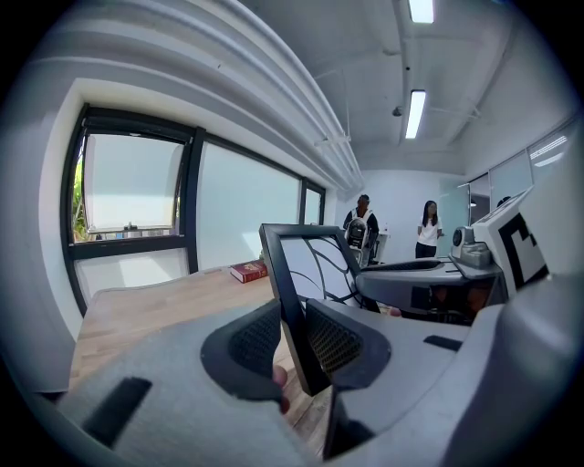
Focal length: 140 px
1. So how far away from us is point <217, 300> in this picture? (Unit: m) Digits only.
0.512
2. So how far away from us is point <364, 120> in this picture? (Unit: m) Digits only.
2.238
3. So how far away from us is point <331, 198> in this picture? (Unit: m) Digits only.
2.838
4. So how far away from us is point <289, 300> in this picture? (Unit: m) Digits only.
0.103
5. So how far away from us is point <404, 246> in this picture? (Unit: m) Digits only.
2.745
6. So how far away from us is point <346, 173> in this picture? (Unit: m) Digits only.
2.411
